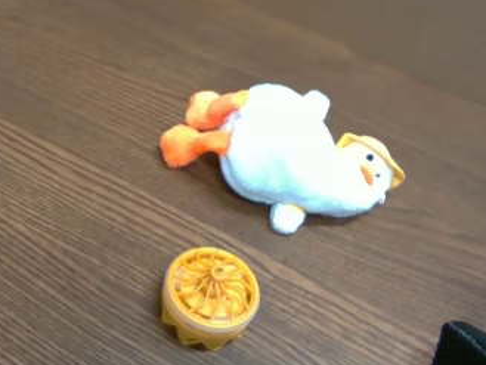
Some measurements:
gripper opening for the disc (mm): 51
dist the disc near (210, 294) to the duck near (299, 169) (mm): 106
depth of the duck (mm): 309
